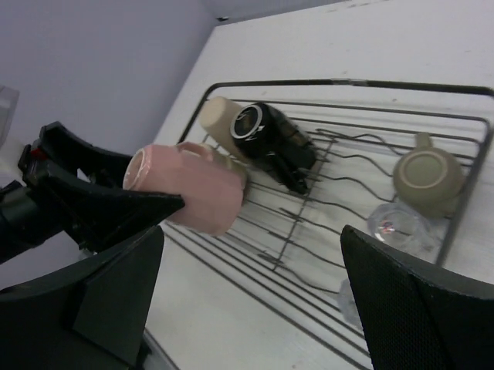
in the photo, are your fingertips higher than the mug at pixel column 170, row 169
No.
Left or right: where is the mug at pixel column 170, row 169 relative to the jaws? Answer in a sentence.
With respect to the fingers, the mug at pixel column 170, row 169 is located on the left.
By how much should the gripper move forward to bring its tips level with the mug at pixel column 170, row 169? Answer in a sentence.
The forward distance from the fingertips along the gripper's axis to the mug at pixel column 170, row 169 is 0.112 metres.
